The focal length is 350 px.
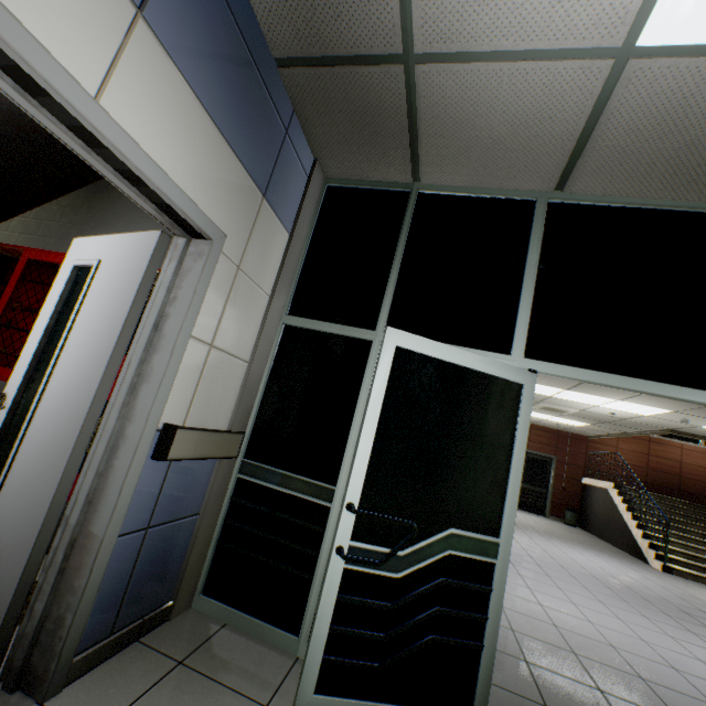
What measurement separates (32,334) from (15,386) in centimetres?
33

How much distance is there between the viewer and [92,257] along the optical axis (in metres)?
2.12

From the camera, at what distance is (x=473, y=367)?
2148 mm

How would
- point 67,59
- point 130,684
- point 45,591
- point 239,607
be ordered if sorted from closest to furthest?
point 67,59 → point 45,591 → point 130,684 → point 239,607

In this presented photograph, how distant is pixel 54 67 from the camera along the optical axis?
3.44 feet

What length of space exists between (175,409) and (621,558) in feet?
35.6

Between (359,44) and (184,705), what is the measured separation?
10.9ft

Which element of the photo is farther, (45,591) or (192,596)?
(192,596)

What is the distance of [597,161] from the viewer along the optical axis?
217cm

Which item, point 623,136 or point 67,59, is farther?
point 623,136

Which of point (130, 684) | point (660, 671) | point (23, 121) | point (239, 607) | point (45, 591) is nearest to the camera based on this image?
point (45, 591)

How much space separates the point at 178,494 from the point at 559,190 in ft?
10.4

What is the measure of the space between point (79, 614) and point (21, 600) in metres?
0.27

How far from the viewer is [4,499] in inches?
68.8

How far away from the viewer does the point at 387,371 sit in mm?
2031

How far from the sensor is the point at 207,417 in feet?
6.98

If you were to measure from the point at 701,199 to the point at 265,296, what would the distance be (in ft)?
9.51

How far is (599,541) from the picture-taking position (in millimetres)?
10461

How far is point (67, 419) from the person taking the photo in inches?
67.1

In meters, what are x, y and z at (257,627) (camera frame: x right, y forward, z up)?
(-0.59, 2.18, -1.69)

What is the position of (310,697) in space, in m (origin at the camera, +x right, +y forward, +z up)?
(-0.20, 1.70, -1.66)

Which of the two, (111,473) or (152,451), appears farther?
(152,451)

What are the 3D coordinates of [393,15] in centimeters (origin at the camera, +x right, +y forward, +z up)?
(19, 170, 162)
